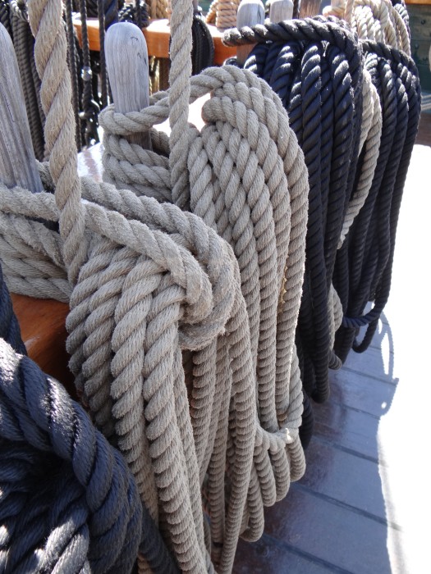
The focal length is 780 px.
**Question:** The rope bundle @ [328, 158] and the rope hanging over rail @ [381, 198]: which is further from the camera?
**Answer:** The rope hanging over rail is the farther one.

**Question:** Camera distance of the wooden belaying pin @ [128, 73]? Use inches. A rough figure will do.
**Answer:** Maybe 37 inches.

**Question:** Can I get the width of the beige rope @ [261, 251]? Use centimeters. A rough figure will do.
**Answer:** That'd be about 24 centimeters.

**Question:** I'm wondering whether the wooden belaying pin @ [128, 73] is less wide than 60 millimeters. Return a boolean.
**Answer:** true

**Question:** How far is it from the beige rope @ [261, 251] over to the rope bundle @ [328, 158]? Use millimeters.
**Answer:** 249 millimeters

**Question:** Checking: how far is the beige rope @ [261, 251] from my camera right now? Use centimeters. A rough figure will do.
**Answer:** It's roughly 97 centimeters from the lens.

